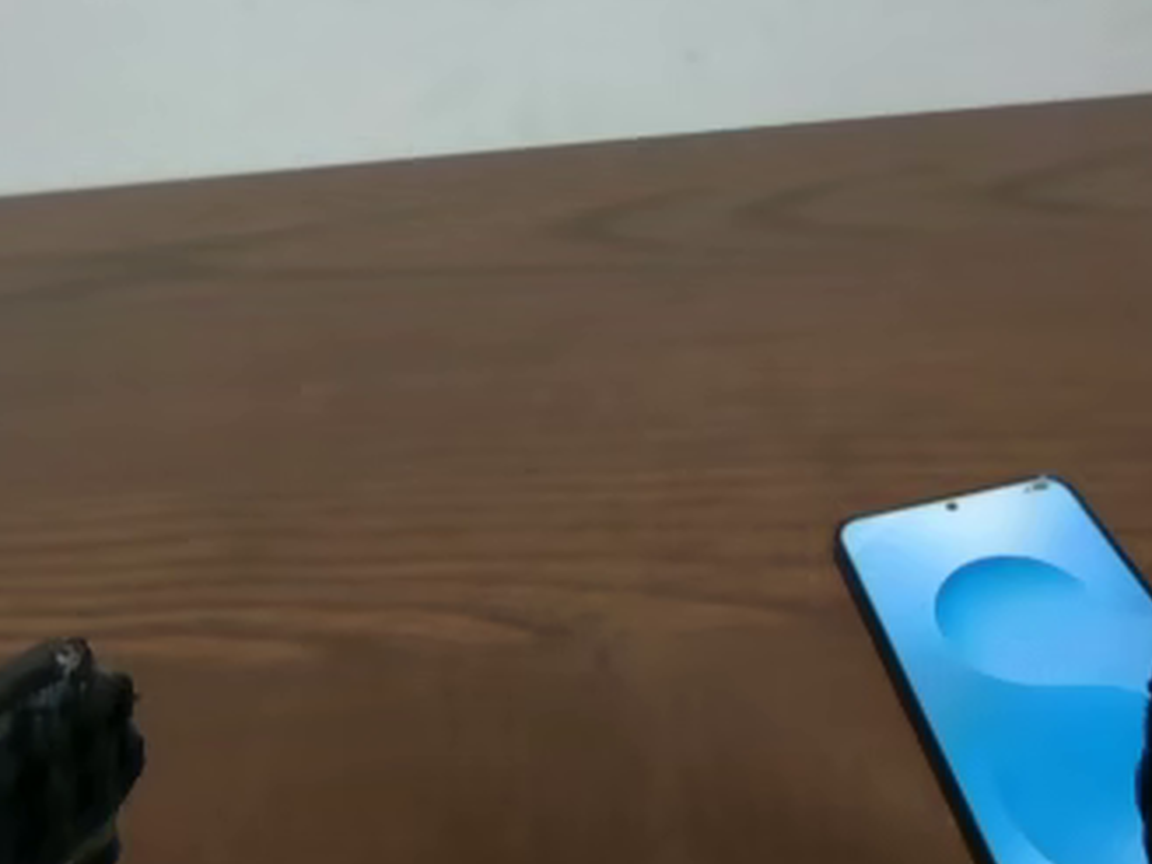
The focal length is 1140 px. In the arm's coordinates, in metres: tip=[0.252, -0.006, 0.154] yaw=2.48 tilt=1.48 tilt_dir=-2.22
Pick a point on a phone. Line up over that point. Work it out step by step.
Phone: at (1013, 613)
Where the gripper would land: below the picture
Offset right in the picture: about 0.083 m
Offset up in the picture: about 0.154 m
Picture right, in the arm's axes = (cos(yaw), sin(yaw)) = (cos(2.48), sin(2.48)) = (-0.789, 0.614)
Picture up, in the arm's axes = (-sin(yaw), cos(yaw)) = (-0.614, -0.789)
Move = offset right * picture right + offset up * picture up = 0.083 * (-0.789, 0.614) + 0.154 * (-0.614, -0.789) = (-0.160, -0.071) m
Target = tip + move = (0.252, -0.006) + (-0.160, -0.071) = (0.092, -0.077) m
Length of the move = sqrt((-0.160)^2 + (-0.071)^2) = 0.175 m
Lined up before moving (within 0.02 m)? 0.175 >= 0.02, so no
